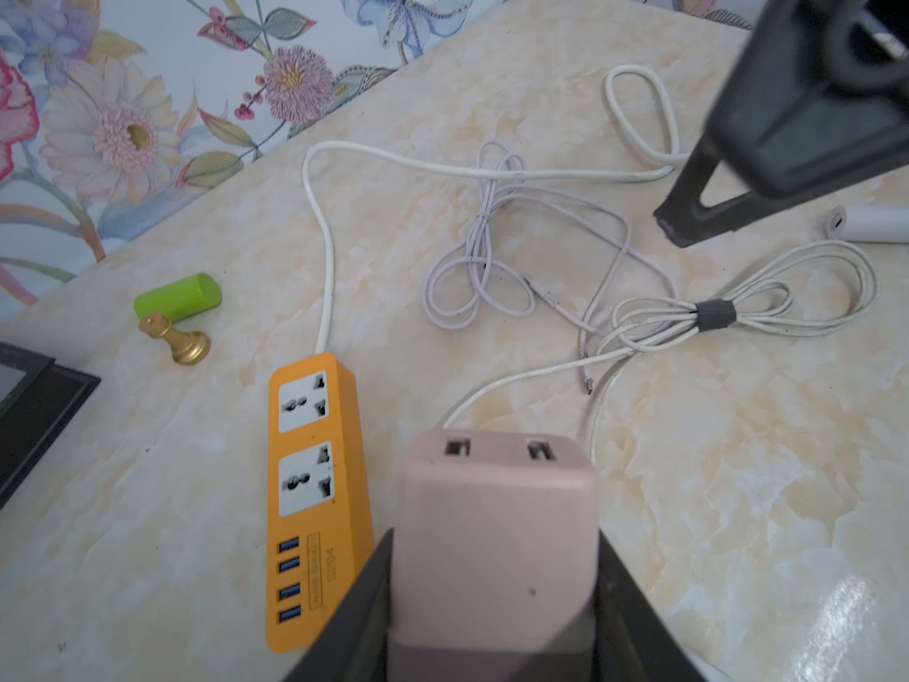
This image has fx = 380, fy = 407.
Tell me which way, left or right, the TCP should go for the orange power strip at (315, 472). left
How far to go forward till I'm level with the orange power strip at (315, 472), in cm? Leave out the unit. 10.7
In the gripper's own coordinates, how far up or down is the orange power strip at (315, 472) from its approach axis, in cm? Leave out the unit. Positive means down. 8.6
